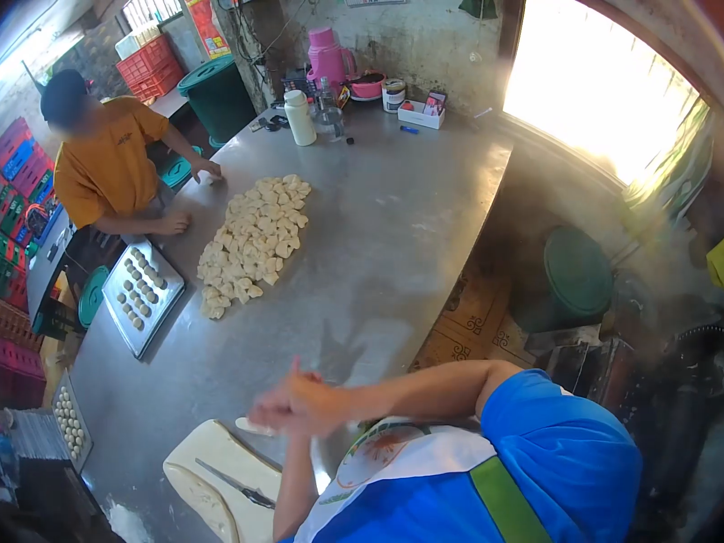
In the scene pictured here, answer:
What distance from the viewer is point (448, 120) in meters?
1.044

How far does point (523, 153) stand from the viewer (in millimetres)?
1057

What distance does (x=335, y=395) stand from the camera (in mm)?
307

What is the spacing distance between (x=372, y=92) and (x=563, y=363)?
1.457 metres

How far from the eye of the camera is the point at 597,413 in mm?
155

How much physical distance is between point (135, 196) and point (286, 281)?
2.642 feet

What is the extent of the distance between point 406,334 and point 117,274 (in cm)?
116.5

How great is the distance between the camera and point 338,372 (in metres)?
0.677

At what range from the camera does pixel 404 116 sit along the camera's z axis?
41.06 inches

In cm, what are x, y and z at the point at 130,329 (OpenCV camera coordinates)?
(-83.1, 20.6, 72.7)

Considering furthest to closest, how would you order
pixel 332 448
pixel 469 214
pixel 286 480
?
pixel 469 214, pixel 332 448, pixel 286 480

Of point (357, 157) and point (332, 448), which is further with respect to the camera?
point (357, 157)

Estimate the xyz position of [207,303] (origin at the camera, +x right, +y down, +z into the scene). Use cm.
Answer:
(-46.0, 9.4, 73.6)

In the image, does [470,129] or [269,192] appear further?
[470,129]

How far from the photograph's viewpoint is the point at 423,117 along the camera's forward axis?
1.041 m

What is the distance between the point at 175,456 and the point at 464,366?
0.832 m

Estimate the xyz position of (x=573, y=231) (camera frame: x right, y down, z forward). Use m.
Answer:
(1.030, -0.201, 1.053)

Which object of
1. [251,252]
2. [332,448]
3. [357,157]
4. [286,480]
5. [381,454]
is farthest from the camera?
[357,157]

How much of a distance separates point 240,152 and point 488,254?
1.369m

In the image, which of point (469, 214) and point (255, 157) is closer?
point (469, 214)

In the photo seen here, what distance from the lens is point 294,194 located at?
0.886 m

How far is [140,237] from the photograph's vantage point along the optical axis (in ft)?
2.947

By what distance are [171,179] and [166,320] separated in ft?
4.494
